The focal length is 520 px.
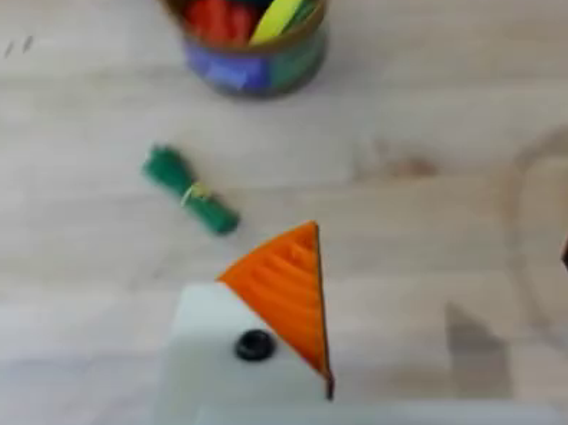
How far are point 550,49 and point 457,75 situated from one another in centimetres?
10.0

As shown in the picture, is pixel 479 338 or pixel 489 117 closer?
pixel 479 338

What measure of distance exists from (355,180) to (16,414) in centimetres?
33.4

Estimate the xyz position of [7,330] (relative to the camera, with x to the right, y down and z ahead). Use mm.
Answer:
(-224, 97, 446)

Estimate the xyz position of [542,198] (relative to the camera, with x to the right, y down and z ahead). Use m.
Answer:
(0.231, -0.012, 0.450)

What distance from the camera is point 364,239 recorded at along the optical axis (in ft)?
1.473

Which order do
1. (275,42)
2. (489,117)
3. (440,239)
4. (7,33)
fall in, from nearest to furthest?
(275,42) → (440,239) → (489,117) → (7,33)

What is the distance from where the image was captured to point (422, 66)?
0.506m

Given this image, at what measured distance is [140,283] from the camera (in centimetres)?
45.0

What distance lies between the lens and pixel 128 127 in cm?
50.2

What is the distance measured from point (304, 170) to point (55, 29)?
0.967 ft

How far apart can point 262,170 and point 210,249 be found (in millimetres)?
85

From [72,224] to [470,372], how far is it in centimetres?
35.9

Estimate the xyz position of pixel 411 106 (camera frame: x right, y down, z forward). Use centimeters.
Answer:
(12.2, -10.0, 49.0)

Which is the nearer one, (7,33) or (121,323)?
(121,323)

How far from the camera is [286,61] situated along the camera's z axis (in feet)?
1.449

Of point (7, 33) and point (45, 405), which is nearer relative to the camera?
point (45, 405)

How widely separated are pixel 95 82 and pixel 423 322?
0.378 meters

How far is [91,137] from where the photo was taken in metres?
0.501

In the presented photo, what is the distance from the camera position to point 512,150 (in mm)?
468

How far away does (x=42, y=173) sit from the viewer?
491 mm

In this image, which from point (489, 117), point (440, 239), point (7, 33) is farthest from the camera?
point (7, 33)

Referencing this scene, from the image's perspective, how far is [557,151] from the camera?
46.4 centimetres
